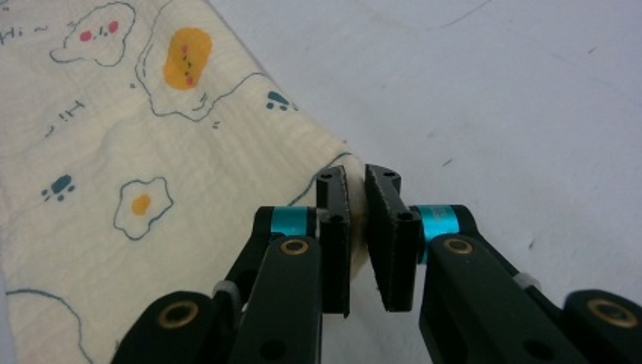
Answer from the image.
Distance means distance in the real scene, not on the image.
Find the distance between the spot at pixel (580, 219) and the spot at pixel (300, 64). roughly 0.140 m
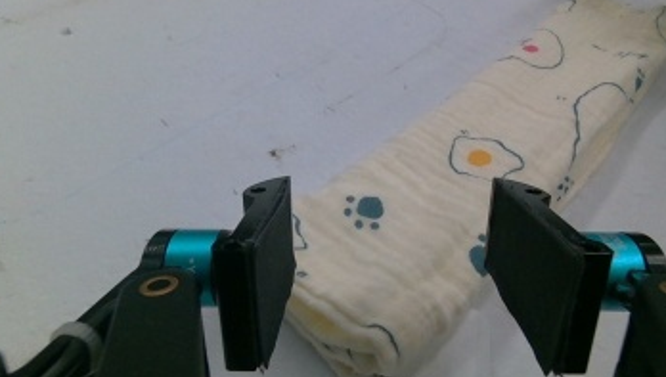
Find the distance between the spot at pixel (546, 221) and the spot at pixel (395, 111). roughly 0.153 m
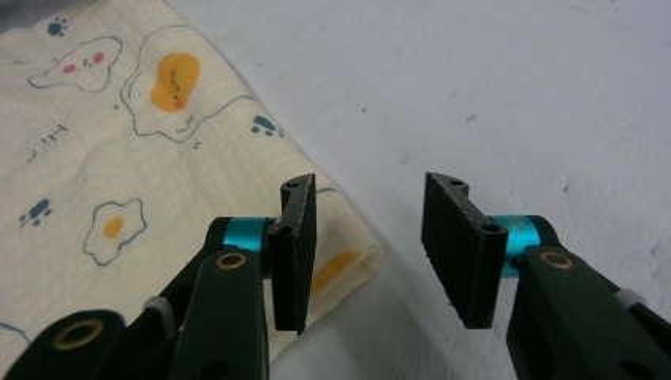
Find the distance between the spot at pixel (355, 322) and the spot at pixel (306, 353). roughly 0.019 m
